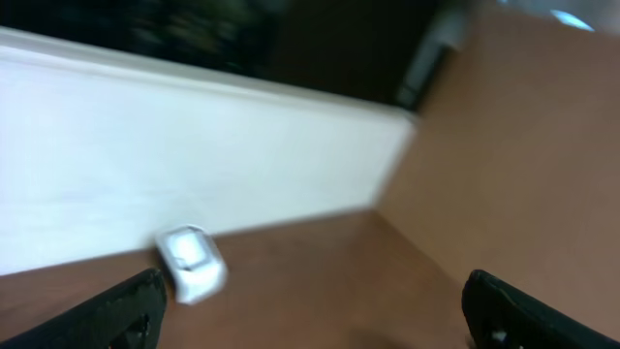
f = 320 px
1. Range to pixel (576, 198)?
80.7 centimeters
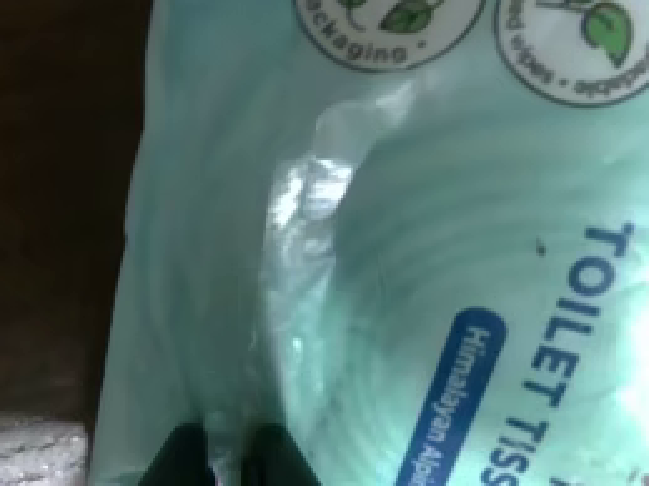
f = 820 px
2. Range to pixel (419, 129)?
7.5 centimeters
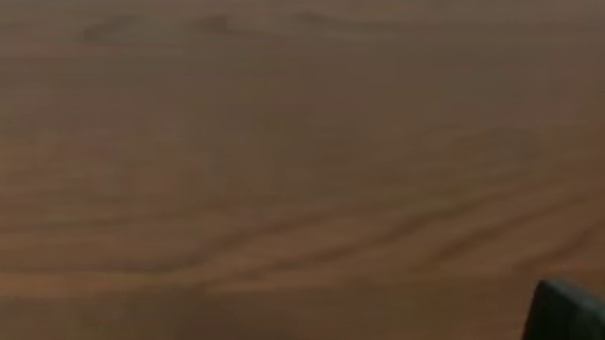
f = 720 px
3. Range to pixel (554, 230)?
38.3 centimeters
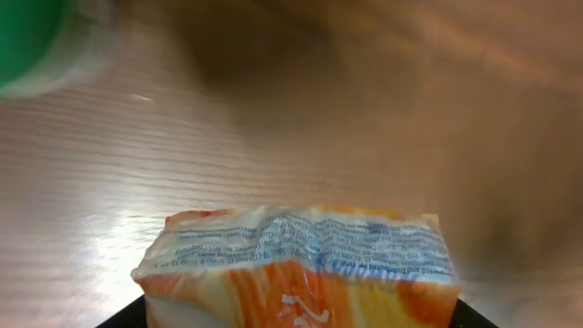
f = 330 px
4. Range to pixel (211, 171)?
17.8 centimeters
